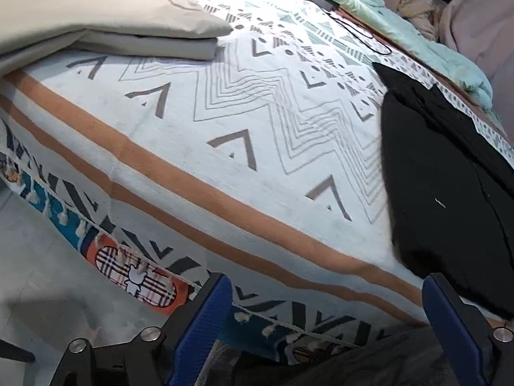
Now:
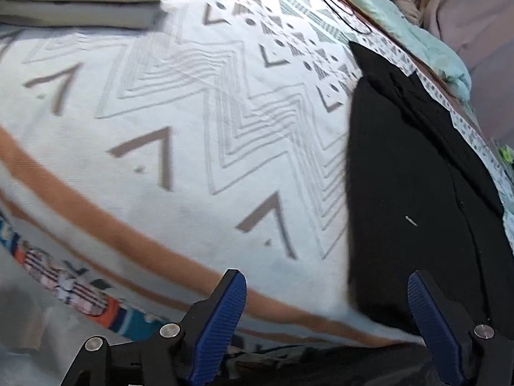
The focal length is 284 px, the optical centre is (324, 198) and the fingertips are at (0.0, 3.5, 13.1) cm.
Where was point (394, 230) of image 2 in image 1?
[426, 208]
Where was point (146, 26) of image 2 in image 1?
[210, 58]
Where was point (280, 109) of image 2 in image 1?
[325, 119]
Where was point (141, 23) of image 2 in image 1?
[206, 56]
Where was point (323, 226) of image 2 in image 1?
[369, 202]
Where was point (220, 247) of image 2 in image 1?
[294, 209]
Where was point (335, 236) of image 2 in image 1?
[378, 209]
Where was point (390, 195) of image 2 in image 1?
[420, 183]
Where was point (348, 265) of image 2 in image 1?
[390, 230]
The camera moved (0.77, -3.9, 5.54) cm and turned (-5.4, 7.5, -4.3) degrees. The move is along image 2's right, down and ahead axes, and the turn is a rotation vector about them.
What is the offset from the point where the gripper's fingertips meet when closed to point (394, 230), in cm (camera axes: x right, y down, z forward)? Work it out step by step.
In image 1: (426, 208)
Lens distortion: small
Corrected for the turn = (426, 208) rotated by (5.4, -7.5, 4.3) degrees = (386, 187)
Parallax in y = 187 - 230 = -43 px
Pixels from centre = 187 - 198 = -11 px
Depth = (focal length * move down - pixels from centre * move ahead) / parallax = (284 * (-3.9) - (-11) * 5.54) / (-43) = (-1107.6 - (-60.94)) / (-43) = -1046.66 / (-43) = 24.3 cm
Right of the camera ~ 6.2 cm
Down from the camera ~ 2.8 cm
From the fingertips = (right, down, depth) - fingertips = (6.2, 2.8, 24.3) - (0.0, 3.5, 13.1) = (6.2, -0.7, 11.2) cm
Between the fingers? no
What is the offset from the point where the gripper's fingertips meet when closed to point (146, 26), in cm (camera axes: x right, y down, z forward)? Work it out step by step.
In image 1: (210, 58)
Lens distortion: too large to triangulate
Depth ~ 16.8 cm
Right of the camera ~ -14.8 cm
Down from the camera ~ -14.3 cm
From the fingertips = (right, down, depth) - fingertips = (-14.8, -14.3, 16.8) - (0.0, 3.5, 13.1) = (-14.8, -17.8, 3.7) cm
Between the fingers? no
